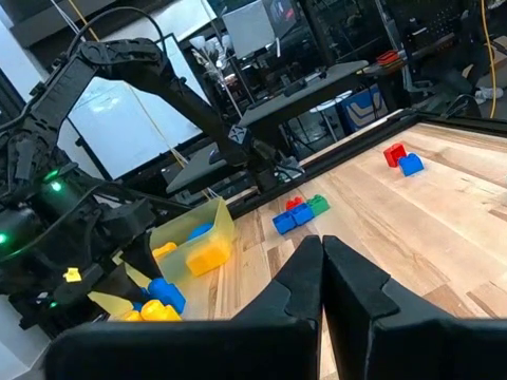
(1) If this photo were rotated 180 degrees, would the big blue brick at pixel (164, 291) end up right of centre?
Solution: yes
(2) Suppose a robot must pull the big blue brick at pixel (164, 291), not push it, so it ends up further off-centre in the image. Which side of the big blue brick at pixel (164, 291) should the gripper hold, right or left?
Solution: left
